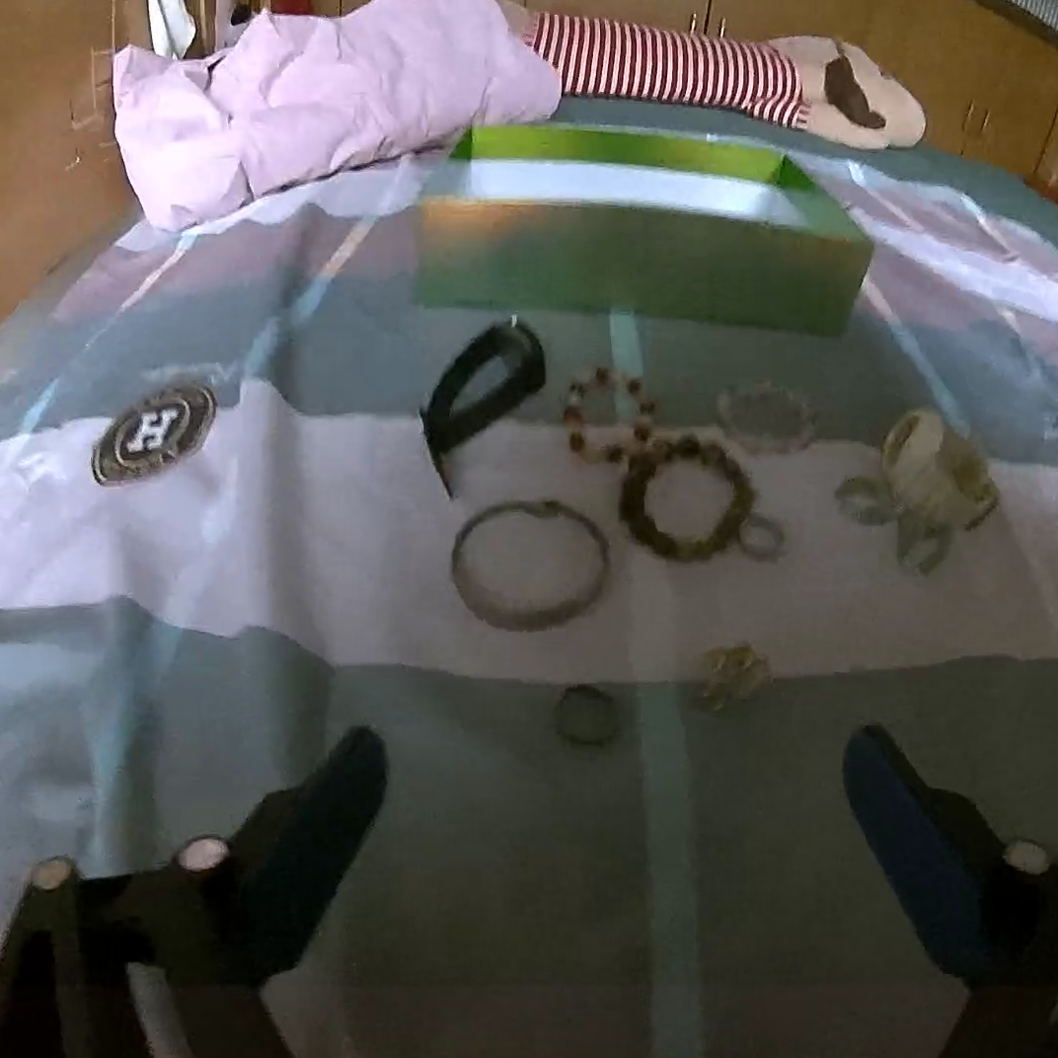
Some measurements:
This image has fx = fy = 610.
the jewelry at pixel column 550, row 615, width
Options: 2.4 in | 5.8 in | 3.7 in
2.4 in
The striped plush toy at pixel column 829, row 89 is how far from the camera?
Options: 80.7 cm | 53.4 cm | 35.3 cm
80.7 cm
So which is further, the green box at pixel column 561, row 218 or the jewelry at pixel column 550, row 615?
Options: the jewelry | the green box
the green box
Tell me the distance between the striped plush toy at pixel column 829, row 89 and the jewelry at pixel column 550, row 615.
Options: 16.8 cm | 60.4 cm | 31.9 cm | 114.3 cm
114.3 cm
